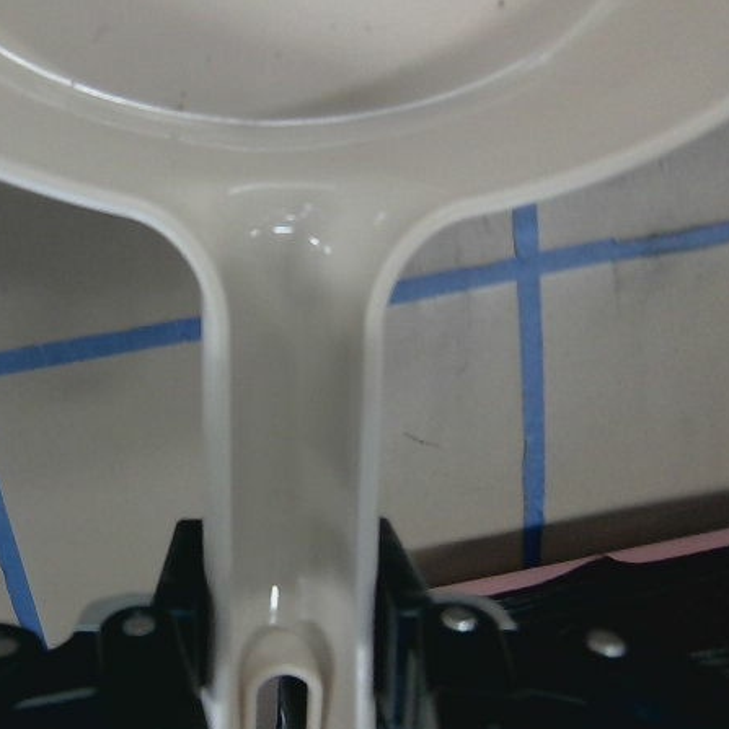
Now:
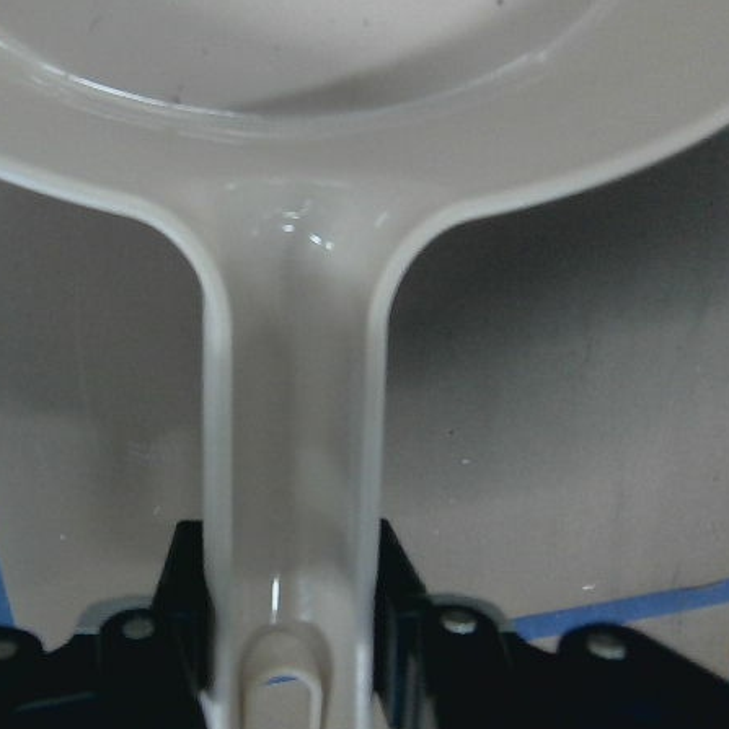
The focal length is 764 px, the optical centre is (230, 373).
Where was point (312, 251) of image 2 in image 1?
moved
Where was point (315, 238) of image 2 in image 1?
moved
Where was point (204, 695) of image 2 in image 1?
moved
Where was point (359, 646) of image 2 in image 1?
moved
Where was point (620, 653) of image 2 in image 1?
on the gripper
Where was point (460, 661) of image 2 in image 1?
on the gripper
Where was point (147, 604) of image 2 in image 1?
on the gripper
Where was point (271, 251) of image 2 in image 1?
moved
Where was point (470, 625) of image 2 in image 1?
on the gripper
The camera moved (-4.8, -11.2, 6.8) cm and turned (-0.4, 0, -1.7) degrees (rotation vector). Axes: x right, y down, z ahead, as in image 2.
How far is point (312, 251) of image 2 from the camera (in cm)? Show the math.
Same point in image 1: it moved, so can't triangulate
Depth by eye ≈ 15.4 cm
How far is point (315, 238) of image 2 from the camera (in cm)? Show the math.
Same point in image 1: it moved, so can't triangulate
Depth by eye ≈ 15.3 cm
